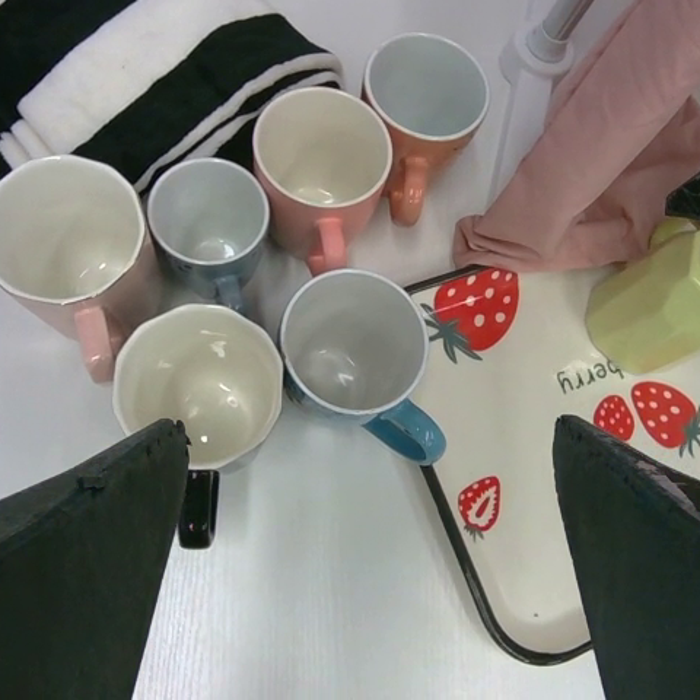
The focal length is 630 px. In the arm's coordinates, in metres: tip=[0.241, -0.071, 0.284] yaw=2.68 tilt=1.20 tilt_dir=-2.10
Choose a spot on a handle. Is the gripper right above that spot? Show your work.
Handle: pixel (406, 429)
Spot straight below the gripper: (305, 510)
Error right in the picture ≈ 0.051 m
Error up in the picture ≈ 0.037 m
Picture right, in the arm's axes = (cos(yaw), sin(yaw)) = (cos(2.68), sin(2.68)) = (-0.895, 0.445)
Picture up, in the arm's axes = (-sin(yaw), cos(yaw)) = (-0.445, -0.895)
Move = error right * picture right + error up * picture up = 0.051 * (-0.895, 0.445) + 0.037 * (-0.445, -0.895) = (-0.062, -0.010) m
Goal = tip + move = (0.241, -0.071) + (-0.062, -0.010) = (0.179, -0.081) m
Length of the move = sqrt((-0.062)^2 + (-0.010)^2) = 0.063 m
Lined up (within 0.02 m)? 0.063 >= 0.02, so no
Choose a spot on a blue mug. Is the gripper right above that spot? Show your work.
Blue mug: pixel (209, 212)
Spot straight below the gripper: (305, 510)
Error right in the picture ≈ -0.068 m
Error up in the picture ≈ 0.181 m
Picture right, in the arm's axes = (cos(yaw), sin(yaw)) = (cos(2.68), sin(2.68)) = (-0.895, 0.445)
Picture up, in the arm's axes = (-sin(yaw), cos(yaw)) = (-0.445, -0.895)
Move = error right * picture right + error up * picture up = -0.068 * (-0.895, 0.445) + 0.181 * (-0.445, -0.895) = (-0.020, -0.192) m
Goal = tip + move = (0.241, -0.071) + (-0.020, -0.192) = (0.221, -0.263) m
Length of the move = sqrt((-0.020)^2 + (-0.192)^2) = 0.193 m
Lined up (within 0.02 m)? 0.193 >= 0.02, so no
